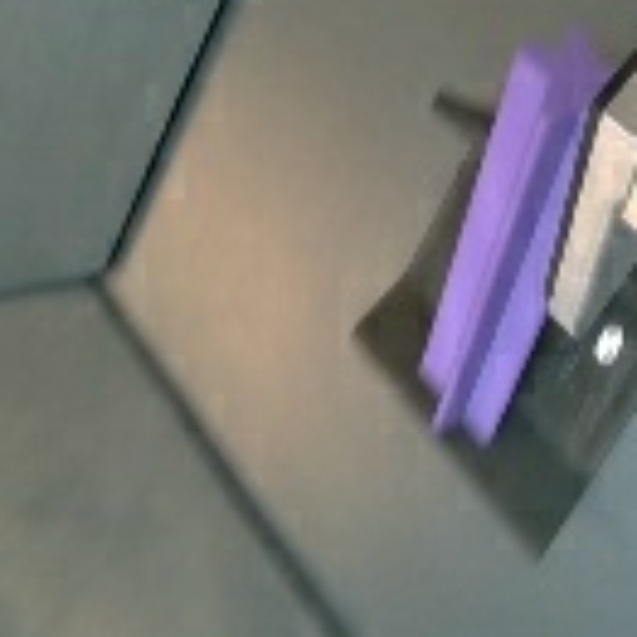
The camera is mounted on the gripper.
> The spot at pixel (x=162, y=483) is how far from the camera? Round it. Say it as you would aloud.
forty-six centimetres
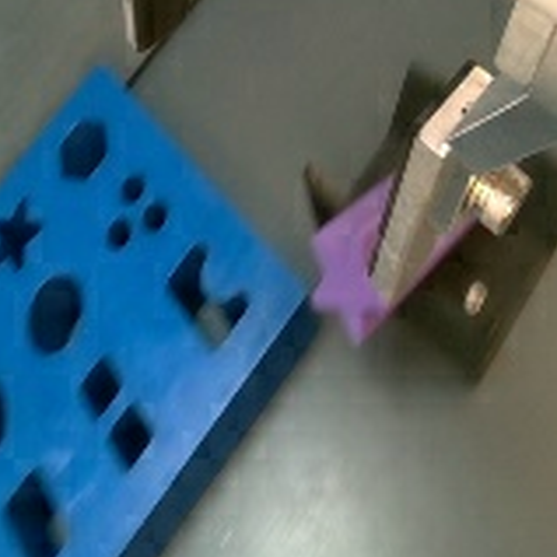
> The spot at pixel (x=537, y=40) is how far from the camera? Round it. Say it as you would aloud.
nine centimetres
